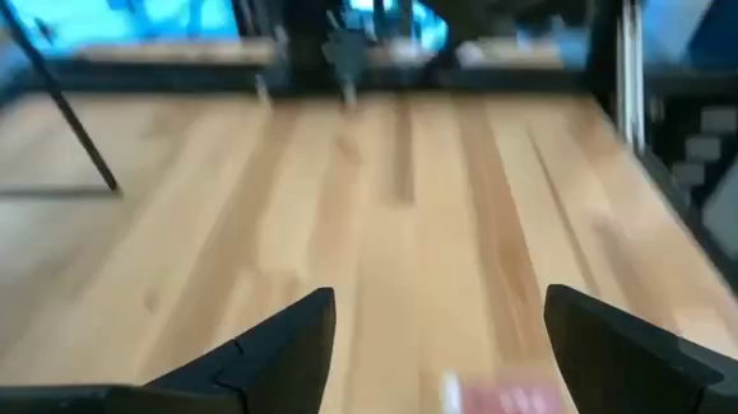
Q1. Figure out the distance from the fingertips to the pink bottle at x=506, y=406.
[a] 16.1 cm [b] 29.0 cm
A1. [a]

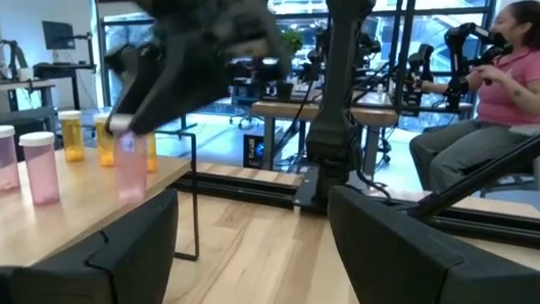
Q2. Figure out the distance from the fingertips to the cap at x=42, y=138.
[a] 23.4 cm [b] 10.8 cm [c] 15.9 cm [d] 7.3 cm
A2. [a]

